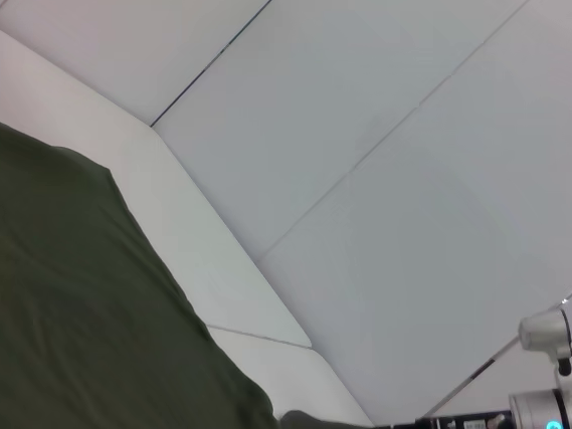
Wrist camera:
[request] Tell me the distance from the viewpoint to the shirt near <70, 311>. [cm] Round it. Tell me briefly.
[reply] The shirt near <70, 311> has a depth from the camera of 50cm.
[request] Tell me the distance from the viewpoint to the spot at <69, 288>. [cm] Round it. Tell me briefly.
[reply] The spot at <69, 288> has a depth from the camera of 52cm.
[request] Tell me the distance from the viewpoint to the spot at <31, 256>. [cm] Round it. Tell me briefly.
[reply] The spot at <31, 256> has a depth from the camera of 51cm.
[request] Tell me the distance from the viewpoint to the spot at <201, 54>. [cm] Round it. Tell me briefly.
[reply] The spot at <201, 54> has a depth from the camera of 120cm.
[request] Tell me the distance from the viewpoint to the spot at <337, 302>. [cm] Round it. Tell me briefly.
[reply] The spot at <337, 302> has a depth from the camera of 100cm.
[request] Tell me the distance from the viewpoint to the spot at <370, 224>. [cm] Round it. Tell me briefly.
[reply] The spot at <370, 224> has a depth from the camera of 100cm.
